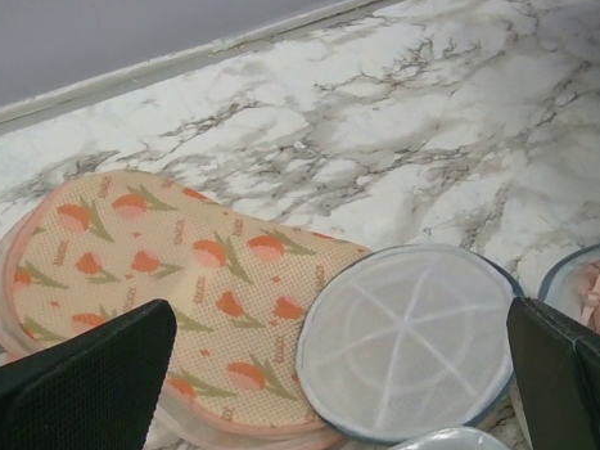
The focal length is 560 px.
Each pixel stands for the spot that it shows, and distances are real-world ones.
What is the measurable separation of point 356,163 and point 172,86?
0.695ft

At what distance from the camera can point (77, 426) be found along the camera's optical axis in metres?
0.102

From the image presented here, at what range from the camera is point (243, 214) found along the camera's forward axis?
1.563 feet

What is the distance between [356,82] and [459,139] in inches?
4.97

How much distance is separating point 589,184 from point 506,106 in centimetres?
12.0

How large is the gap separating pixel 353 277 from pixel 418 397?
10.8 centimetres

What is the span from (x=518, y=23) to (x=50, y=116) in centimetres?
51.6

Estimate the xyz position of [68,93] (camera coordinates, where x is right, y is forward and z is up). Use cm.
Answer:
(-23.0, 59.4, 13.2)

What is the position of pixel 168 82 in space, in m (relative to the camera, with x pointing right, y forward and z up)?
(-0.132, 0.597, 0.146)

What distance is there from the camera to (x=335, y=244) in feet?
1.490

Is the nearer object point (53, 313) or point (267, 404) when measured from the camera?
point (267, 404)

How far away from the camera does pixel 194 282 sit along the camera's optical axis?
1.412 ft

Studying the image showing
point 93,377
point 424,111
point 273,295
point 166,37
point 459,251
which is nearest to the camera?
point 93,377

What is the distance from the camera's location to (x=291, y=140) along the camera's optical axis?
1.791 feet

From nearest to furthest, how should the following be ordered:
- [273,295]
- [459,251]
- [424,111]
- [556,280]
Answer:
[556,280] < [459,251] < [273,295] < [424,111]

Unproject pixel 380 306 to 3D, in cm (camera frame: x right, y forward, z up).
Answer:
(5.8, 39.0, -5.8)

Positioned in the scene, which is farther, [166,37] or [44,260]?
[166,37]

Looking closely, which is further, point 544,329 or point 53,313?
point 53,313

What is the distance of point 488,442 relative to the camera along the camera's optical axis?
28.3 centimetres

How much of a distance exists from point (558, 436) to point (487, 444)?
0.646ft

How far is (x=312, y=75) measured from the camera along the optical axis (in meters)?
0.595

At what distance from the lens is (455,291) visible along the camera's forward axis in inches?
14.88

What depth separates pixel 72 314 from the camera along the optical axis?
1.376 ft
